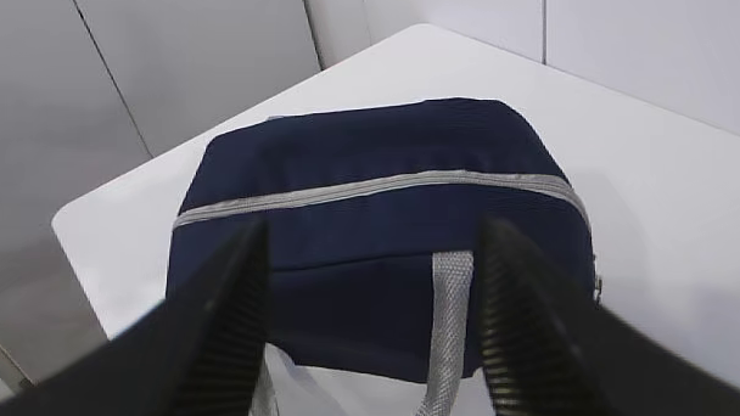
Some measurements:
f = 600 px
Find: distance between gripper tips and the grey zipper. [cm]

approximately 23.9 cm

